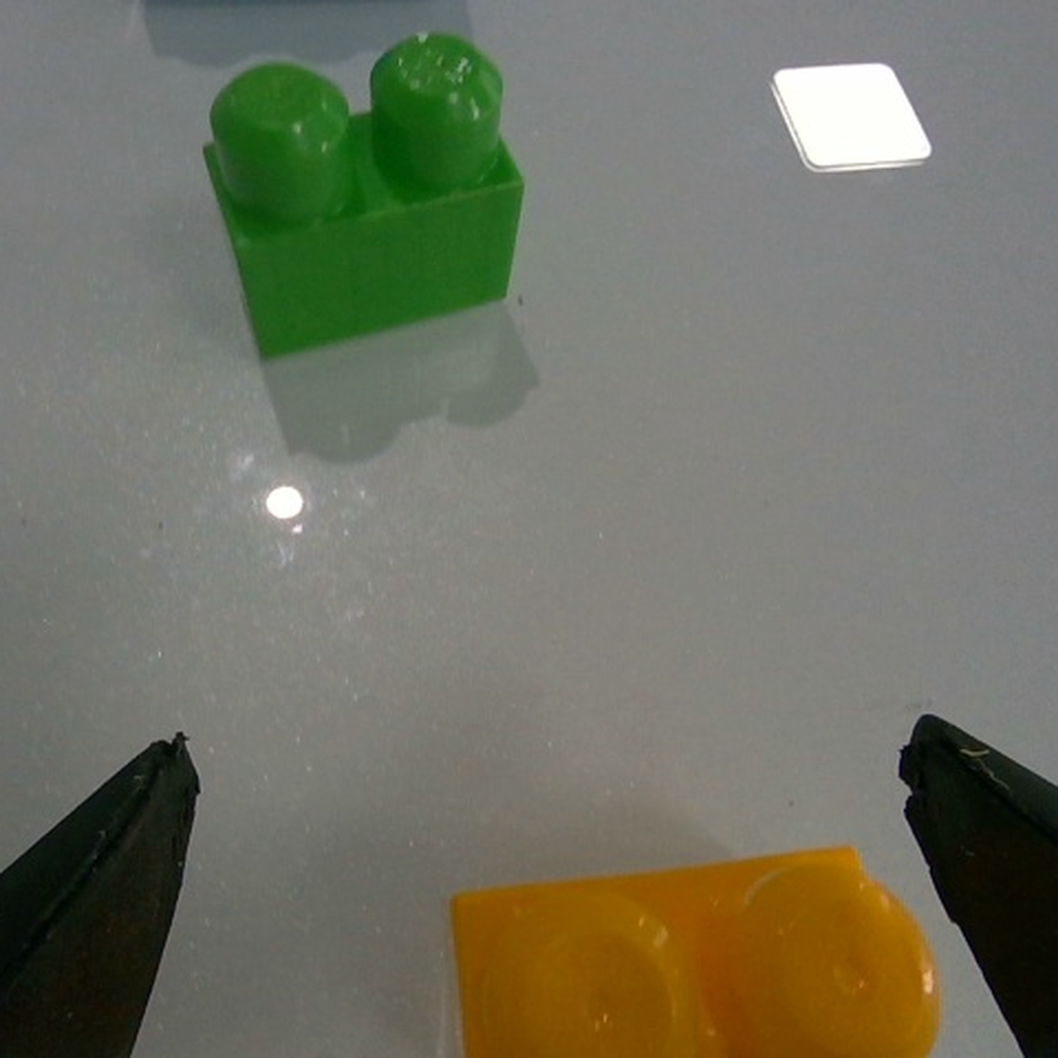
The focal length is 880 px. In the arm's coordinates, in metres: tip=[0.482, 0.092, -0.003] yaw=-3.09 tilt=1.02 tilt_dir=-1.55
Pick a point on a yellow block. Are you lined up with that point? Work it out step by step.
Yellow block: pixel (776, 957)
Spot straight below the gripper: (464, 837)
Gap right in the picture ≈ 0.033 m
Gap up in the picture ≈ -0.023 m
Picture right, in the arm's axes = (cos(yaw), sin(yaw)) = (cos(-3.09), sin(-3.09)) = (-0.999, -0.052)
Picture up, in the arm's axes = (-sin(yaw), cos(yaw)) = (0.052, -0.999)
Move = gap right × picture right + gap up × picture up = 0.033 × (-0.999, -0.052) + (-0.023) × (0.052, -0.999) = (-0.034, 0.021) m
New position = tip + move = (0.482, 0.092) + (-0.034, 0.021) = (0.448, 0.113) m
Length of the move = √((-0.034)² + 0.021²) = 0.040 m
Lined up (within 0.02 m)? 0.040 ≥ 0.02, so no
